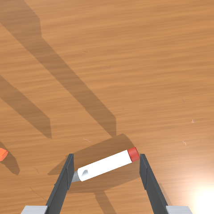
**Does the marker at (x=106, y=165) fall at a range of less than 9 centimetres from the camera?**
no

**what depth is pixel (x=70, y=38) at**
about 16.7 centimetres

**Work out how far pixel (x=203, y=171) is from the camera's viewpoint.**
about 19.5 centimetres

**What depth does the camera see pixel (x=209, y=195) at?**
about 20.1 centimetres

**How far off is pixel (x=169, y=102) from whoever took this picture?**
about 17.9 centimetres

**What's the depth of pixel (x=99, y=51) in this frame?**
about 16.9 centimetres

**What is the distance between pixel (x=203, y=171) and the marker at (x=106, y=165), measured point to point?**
about 11.9 centimetres

